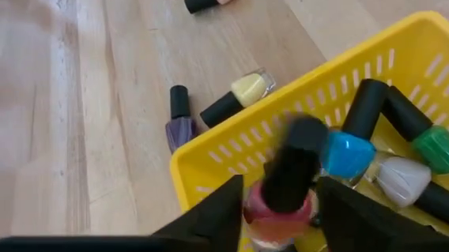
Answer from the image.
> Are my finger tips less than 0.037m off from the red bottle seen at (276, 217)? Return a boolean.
True
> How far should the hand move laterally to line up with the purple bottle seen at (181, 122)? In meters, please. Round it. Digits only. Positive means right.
-0.07
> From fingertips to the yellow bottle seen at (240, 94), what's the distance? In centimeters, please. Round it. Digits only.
10
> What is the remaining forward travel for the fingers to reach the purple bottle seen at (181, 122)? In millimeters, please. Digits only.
96
